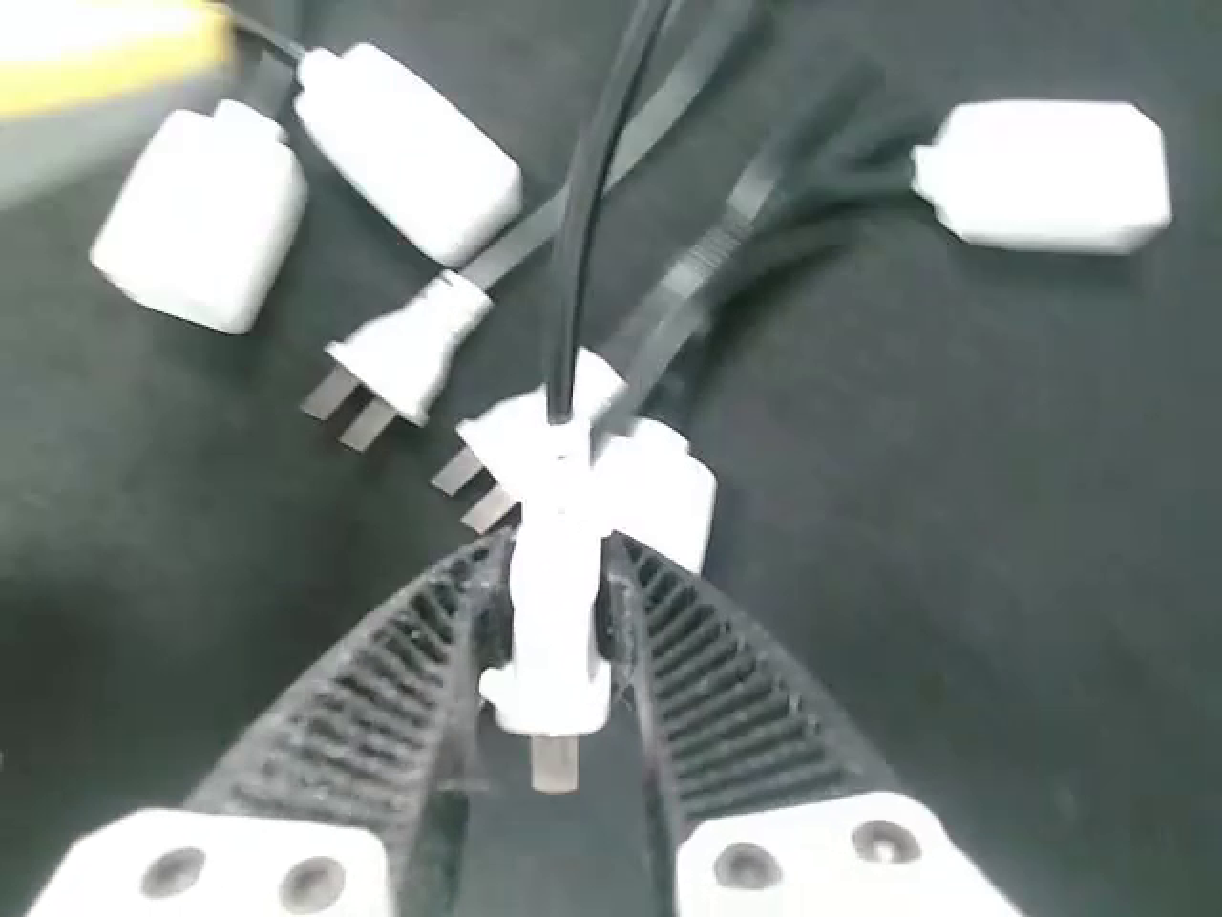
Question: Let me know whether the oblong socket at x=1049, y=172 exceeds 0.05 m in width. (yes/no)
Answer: No.

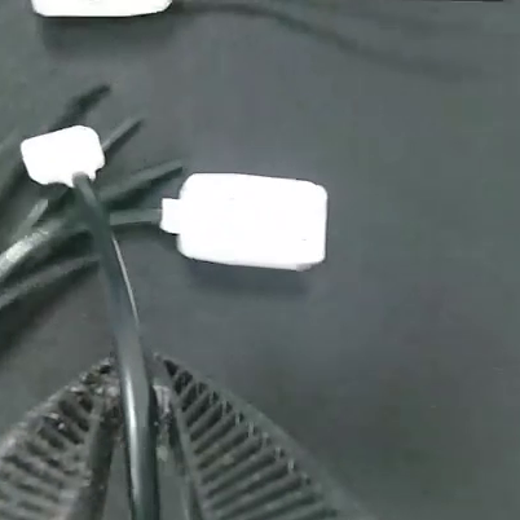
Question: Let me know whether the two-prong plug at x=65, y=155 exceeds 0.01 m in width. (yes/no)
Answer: Yes.

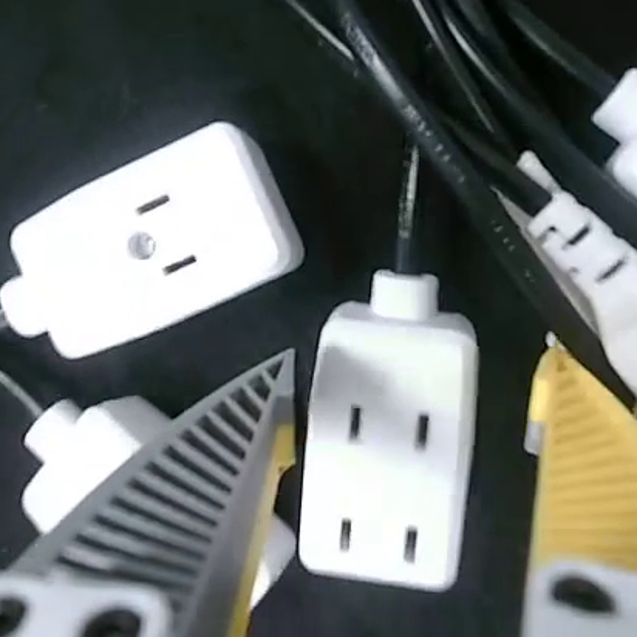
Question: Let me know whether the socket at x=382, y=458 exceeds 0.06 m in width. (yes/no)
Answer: No.

